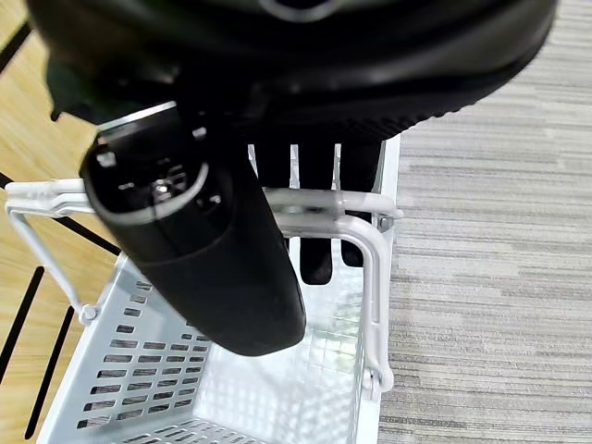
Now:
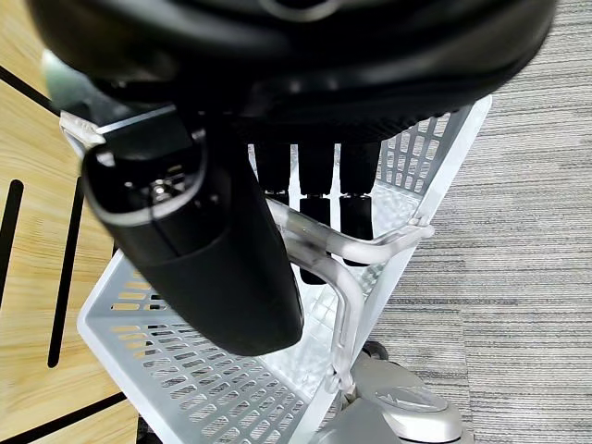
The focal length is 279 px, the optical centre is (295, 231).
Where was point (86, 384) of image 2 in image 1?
out of view
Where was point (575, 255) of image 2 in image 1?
[518, 382]
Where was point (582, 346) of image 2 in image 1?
out of view
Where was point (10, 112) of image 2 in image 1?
out of view
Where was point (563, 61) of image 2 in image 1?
[505, 198]
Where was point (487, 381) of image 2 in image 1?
out of view
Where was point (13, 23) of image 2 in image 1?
[1, 110]
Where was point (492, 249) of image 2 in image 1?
[445, 367]
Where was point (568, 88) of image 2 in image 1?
[509, 222]
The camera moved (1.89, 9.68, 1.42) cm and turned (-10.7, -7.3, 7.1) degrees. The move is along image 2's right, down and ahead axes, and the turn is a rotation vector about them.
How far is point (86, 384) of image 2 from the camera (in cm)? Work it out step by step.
Match in image 1: out of view, so can't triangulate
Depth by eye ≈ 42.9 cm
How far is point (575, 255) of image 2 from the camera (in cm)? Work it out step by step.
Match in image 1: (518, 382)
Lens distortion: small
Without the rotation = (518, 382) rotated by (10.7, 7.3, -7.1) degrees = (578, 303)
Parallax in y = 303 - 255 = 48 px
Pixels from centre = 303 - 231 = 72 px
Depth = (focal length · move down - pixels from centre · move ahead) / parallax = (279 · 9.68 - 72 · 1.42) / 48 = (2700.72 - 102.24) / 48 = 2598.48 / 48 = 54.1 cm
